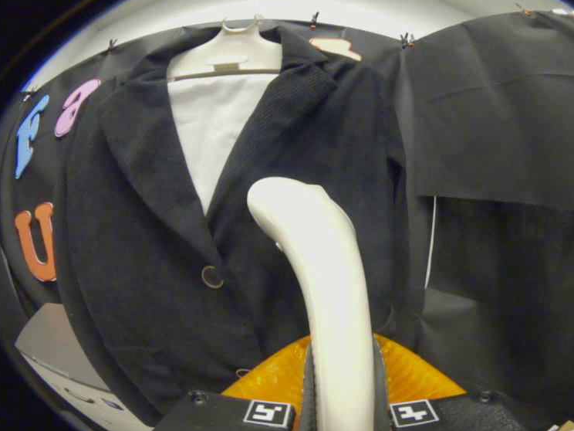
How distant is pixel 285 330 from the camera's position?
0.689 ft

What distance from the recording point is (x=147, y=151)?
0.18m

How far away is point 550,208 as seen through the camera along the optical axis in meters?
0.28

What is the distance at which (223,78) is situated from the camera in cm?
20.5

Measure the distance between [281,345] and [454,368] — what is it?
845 mm

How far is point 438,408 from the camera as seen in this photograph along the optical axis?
0.04m

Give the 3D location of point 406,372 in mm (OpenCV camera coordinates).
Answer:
(48, 79, 78)

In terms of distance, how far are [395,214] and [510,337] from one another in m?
0.65

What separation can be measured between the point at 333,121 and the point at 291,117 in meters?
0.04

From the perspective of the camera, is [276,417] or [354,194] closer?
[276,417]

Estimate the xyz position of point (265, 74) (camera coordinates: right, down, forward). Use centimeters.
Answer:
(-3.2, -16.3, 21.3)

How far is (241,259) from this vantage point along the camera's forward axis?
206 millimetres

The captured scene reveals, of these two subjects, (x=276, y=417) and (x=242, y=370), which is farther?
(x=242, y=370)

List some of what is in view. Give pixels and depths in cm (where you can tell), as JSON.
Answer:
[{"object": "pale hanger", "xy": [227, 52]}, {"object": "single round button", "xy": [211, 276], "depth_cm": 19.7}, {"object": "garment steamer", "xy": [333, 296]}]

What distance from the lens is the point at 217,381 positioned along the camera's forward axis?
0.633 ft

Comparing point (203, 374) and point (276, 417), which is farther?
point (203, 374)

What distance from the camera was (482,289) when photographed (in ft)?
1.72

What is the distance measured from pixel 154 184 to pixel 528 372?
94.2 cm
